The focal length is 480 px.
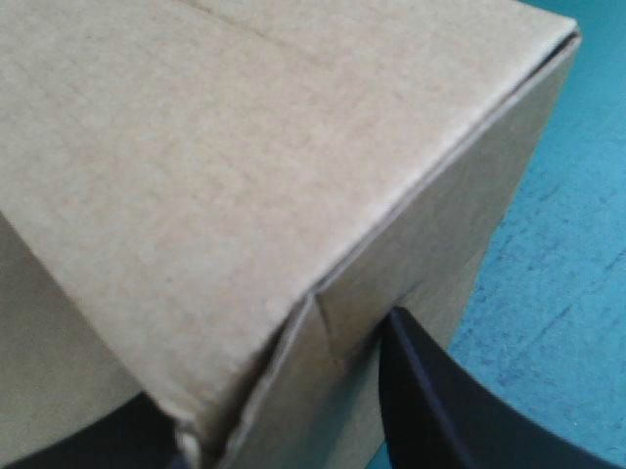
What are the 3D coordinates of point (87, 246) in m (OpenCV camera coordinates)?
(-0.036, 0.006, 0.079)

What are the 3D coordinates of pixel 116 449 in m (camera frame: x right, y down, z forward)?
(-0.025, 0.030, 0.062)

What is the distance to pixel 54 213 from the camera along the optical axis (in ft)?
0.275

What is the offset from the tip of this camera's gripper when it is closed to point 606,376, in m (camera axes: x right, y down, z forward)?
(0.133, 0.043, 0.100)

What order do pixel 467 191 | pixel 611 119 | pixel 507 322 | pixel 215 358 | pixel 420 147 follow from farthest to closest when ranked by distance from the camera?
pixel 611 119
pixel 507 322
pixel 467 191
pixel 420 147
pixel 215 358

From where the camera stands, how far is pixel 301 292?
0.072 m

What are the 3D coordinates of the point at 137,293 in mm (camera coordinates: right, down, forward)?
(-26, 12, 73)

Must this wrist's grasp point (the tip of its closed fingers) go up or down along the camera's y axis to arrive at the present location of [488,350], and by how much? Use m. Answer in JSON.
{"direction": "down", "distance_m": 0.035}

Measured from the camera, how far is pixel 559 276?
247mm

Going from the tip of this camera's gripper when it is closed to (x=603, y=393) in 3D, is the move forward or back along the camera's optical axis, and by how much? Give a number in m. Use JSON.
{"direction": "forward", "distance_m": 0.097}

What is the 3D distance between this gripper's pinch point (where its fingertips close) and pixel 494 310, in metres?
0.151

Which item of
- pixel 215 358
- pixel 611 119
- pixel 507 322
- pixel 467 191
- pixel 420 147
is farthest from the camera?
pixel 611 119

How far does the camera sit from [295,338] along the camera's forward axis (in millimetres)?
73

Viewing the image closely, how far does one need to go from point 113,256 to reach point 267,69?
5.1 centimetres

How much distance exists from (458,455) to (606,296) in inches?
8.52

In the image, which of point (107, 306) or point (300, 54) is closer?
point (107, 306)

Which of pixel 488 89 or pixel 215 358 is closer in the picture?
pixel 215 358

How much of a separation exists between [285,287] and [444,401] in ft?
0.105

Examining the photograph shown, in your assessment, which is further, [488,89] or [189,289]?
[488,89]

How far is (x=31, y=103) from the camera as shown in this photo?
102 millimetres

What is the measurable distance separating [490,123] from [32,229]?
0.284 feet

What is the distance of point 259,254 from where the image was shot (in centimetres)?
7.6

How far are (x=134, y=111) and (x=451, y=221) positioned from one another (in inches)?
2.92

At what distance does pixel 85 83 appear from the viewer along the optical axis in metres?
0.105

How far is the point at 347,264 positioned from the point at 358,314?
2.0 centimetres

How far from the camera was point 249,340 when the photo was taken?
0.224 ft

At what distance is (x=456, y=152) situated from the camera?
0.299ft
